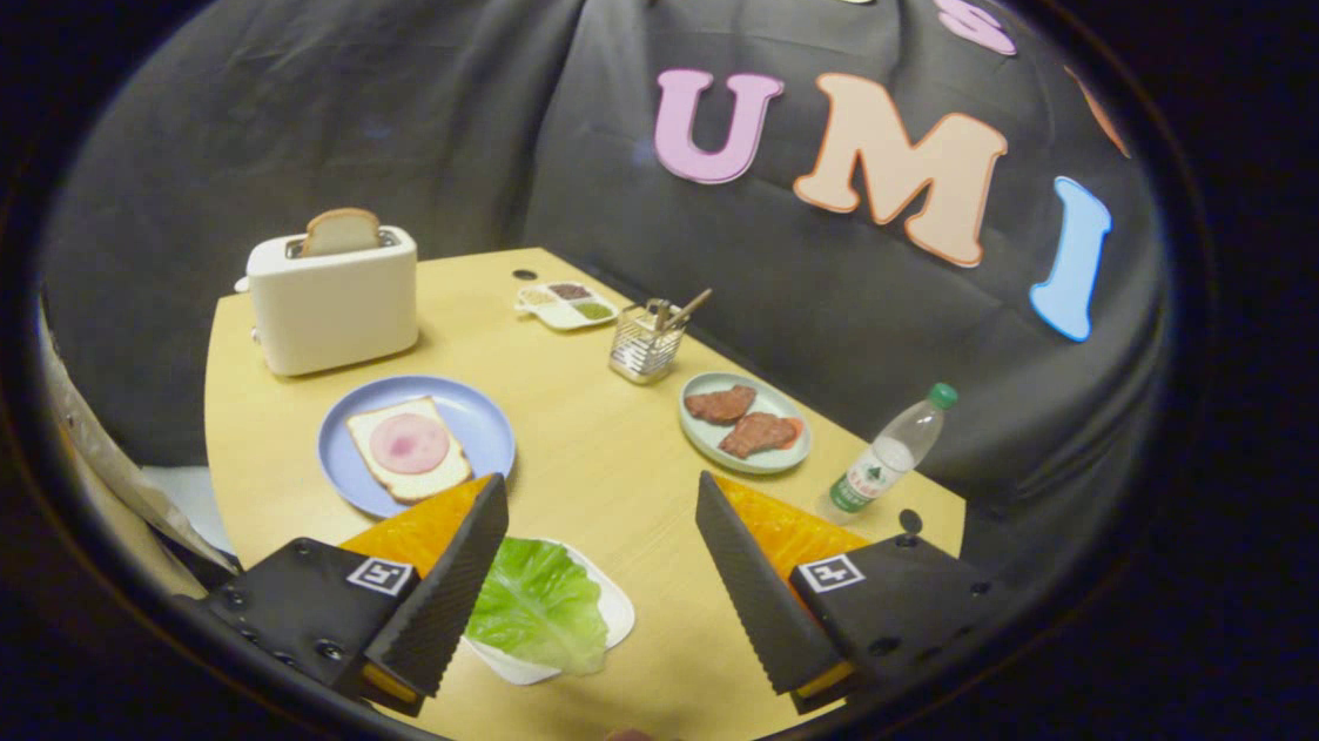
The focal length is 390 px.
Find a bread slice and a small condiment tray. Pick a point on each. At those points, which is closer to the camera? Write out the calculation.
Bread slice: at (341, 230), depth ≈ 33.8 cm
Small condiment tray: at (566, 305), depth ≈ 70.7 cm
Compare the depths: 33.8 < 70.7
Closer: bread slice
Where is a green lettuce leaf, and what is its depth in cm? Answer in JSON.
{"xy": [537, 604], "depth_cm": 24.2}
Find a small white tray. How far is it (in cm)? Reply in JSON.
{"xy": [614, 608], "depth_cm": 24.8}
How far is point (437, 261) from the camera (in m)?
0.813
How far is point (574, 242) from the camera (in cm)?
97.2
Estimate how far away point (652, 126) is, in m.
0.721
